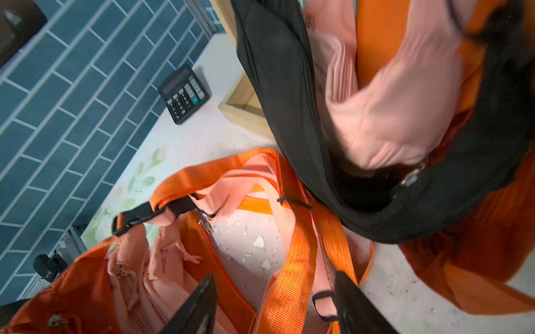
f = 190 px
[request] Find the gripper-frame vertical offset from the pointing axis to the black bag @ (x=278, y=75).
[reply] up: 8.5 cm
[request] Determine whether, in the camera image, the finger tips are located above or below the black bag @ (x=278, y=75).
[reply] below
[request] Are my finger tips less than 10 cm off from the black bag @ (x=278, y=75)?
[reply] no
